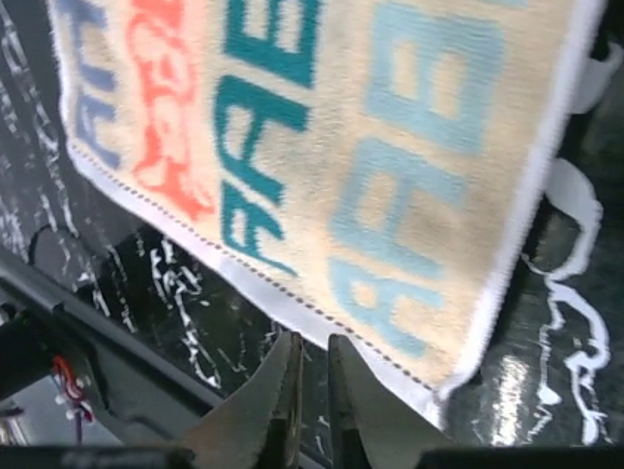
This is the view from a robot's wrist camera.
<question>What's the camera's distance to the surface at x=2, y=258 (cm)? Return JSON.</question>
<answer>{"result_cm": 57.3}</answer>
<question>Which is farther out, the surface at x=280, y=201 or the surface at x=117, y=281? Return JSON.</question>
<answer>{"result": "surface at x=117, y=281"}</answer>
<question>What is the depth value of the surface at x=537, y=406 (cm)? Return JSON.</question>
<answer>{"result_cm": 18.6}</answer>
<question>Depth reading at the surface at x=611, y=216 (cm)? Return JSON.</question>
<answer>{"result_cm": 14.7}</answer>
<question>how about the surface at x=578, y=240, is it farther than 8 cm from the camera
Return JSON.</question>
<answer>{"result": true}</answer>
